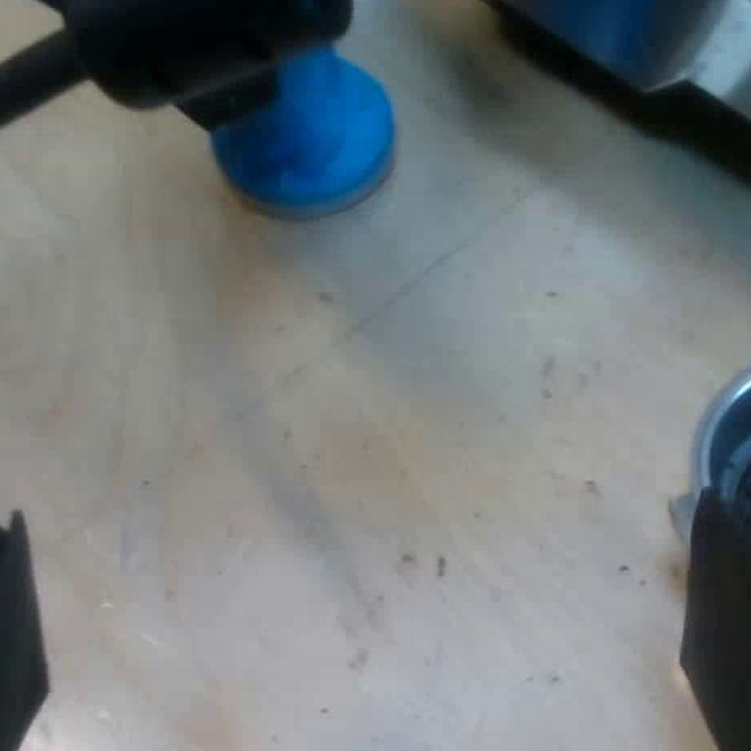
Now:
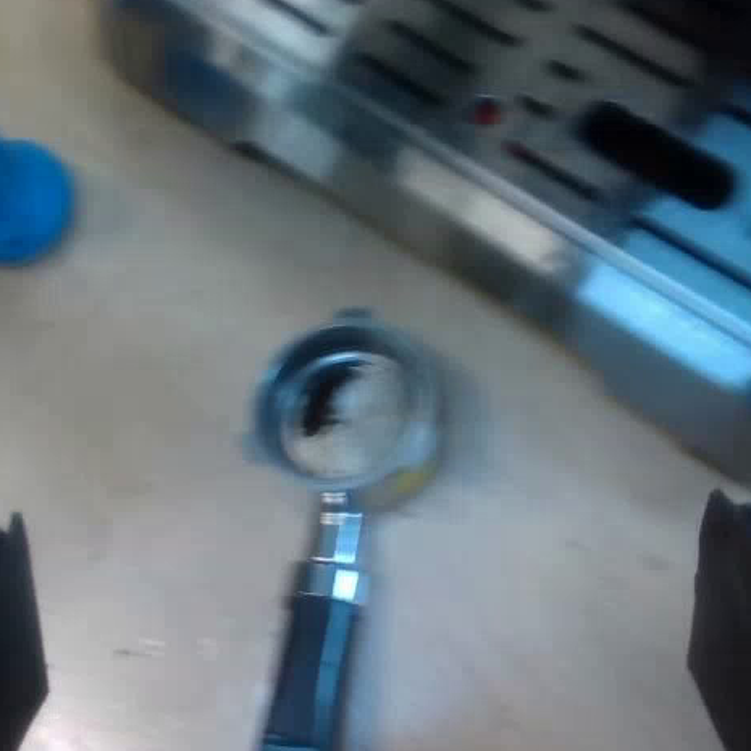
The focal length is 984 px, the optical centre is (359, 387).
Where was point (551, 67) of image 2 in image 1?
out of view
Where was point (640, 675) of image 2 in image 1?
out of view
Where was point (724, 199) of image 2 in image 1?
out of view
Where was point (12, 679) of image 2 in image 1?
on the gripper
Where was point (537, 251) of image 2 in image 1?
out of view
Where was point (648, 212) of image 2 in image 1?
out of view
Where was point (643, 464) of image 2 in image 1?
out of view
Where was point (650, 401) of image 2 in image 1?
out of view
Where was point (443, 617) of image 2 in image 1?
out of view
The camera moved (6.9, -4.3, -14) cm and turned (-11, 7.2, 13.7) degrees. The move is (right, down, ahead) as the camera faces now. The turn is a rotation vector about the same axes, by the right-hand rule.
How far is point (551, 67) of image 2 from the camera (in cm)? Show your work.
Match in image 1: out of view, so can't triangulate
Depth by eye ≈ 32.3 cm
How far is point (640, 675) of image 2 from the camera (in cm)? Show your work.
Match in image 1: out of view, so can't triangulate
Depth by eye ≈ 31.7 cm
